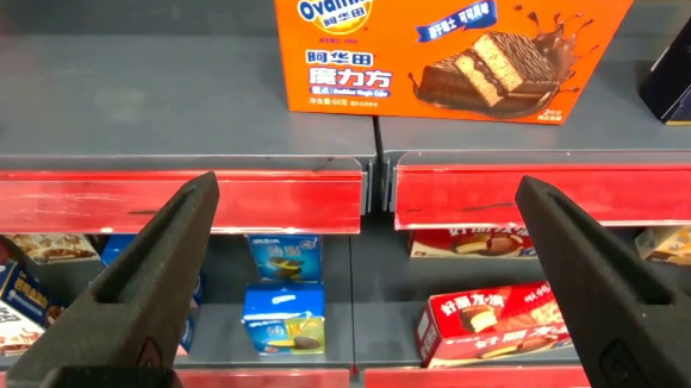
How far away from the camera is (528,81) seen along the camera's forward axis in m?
0.220

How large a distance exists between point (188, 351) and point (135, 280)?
53.5 centimetres

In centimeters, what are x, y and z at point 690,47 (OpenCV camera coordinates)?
(19.9, -8.5, 22.5)

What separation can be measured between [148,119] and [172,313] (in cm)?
19.9

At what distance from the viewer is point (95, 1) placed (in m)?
0.346

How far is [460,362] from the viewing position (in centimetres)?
51.4

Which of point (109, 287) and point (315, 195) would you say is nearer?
point (109, 287)

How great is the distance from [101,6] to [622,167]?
1.375 ft

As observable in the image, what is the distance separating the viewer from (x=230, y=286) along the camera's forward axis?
60.1 centimetres

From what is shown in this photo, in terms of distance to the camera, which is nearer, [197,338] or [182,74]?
[182,74]

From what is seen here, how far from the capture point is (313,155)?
0.748 feet

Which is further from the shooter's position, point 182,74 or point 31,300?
point 31,300

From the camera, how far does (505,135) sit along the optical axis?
0.237 metres

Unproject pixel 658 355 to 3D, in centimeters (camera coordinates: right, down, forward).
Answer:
(5.5, 2.8, 6.8)

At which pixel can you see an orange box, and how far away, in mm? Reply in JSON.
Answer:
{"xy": [452, 44], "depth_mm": 207}

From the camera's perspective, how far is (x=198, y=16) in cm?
32.9

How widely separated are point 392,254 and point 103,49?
0.466 m

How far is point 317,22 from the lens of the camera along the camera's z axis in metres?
0.204
